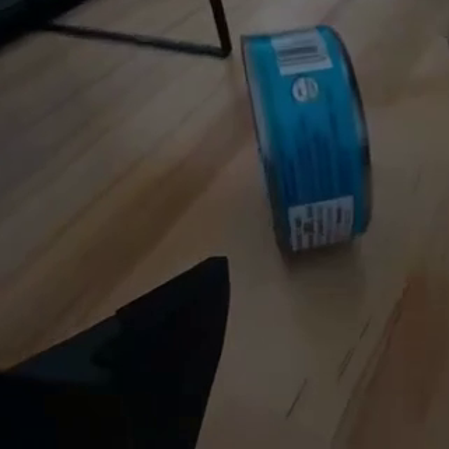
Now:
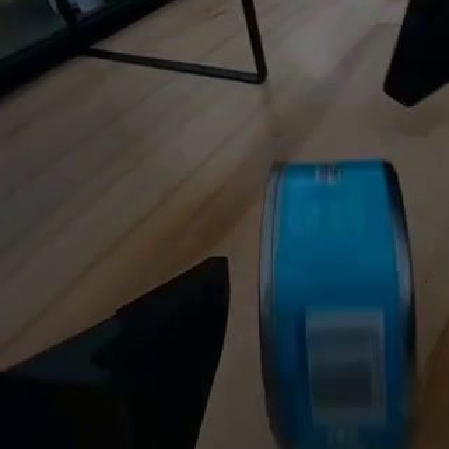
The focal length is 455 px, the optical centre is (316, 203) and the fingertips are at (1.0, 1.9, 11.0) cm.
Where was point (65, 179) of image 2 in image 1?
[23, 155]
